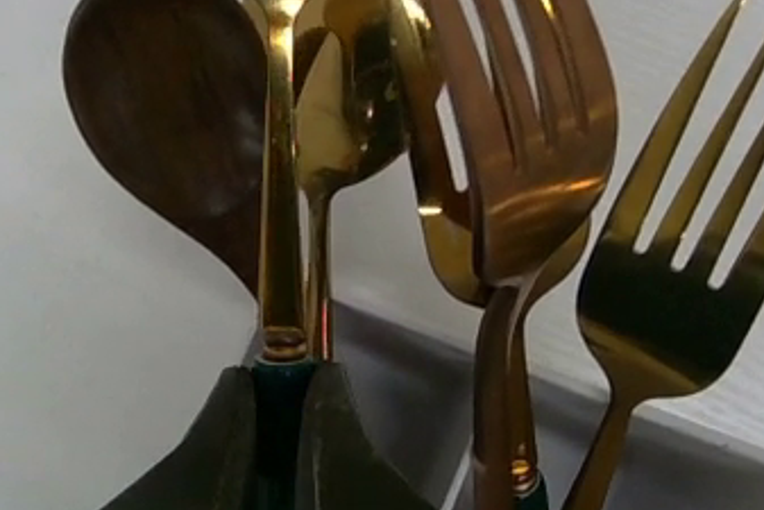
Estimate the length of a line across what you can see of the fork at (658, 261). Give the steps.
Real span: about 2.3 cm
Endpoints: (601, 232), (756, 312)
Span in the image = sqrt((756 - 601)^2 + (312 - 232)^2) = 174 px
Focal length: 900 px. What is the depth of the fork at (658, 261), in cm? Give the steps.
Distance from the camera = focal length * real span / span in the image = 900 * 2.3 / 174 = 11.9 cm
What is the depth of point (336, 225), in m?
0.253
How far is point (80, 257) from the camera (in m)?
0.258
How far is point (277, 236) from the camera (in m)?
0.136
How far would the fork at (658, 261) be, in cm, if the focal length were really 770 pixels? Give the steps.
Distance from the camera = focal length * real span / span in the image = 770 * 2.3 / 174 = 10.2 cm
